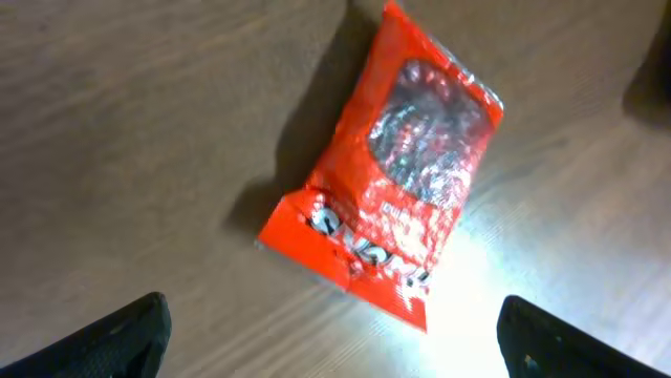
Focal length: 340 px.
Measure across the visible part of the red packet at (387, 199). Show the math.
Physical span ≈ 15.2 cm
Endpoints: (340, 287), (461, 65)
Span in pixels = √((461 − 340)² + (287 − 65)²) = 253 px
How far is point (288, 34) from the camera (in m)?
0.195
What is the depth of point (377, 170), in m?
0.181
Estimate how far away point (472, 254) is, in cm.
25.7
